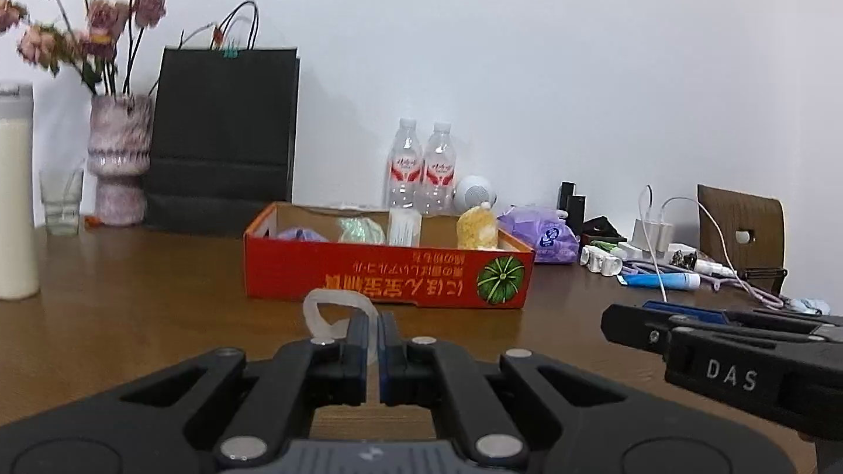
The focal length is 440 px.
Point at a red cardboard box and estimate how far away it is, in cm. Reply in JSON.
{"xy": [387, 283], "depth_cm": 46.5}
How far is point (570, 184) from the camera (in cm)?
86.7
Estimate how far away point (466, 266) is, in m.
0.47
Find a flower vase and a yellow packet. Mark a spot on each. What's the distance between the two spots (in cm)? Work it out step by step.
Flower vase: at (118, 161), depth ≈ 67.0 cm
Yellow packet: at (478, 228), depth ≈ 55.2 cm
Offset in the image plane ≈ 59.3 cm
Depth offset = 67.0 - 55.2 = 11.8 cm
Total distance = sqrt(offset in the image plane^2 + depth offset^2) = sqrt(59.3^2 + 11.8^2) = 60.5 cm
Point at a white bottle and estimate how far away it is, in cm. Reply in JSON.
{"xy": [10, 196], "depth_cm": 33.1}
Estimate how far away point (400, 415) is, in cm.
27.5
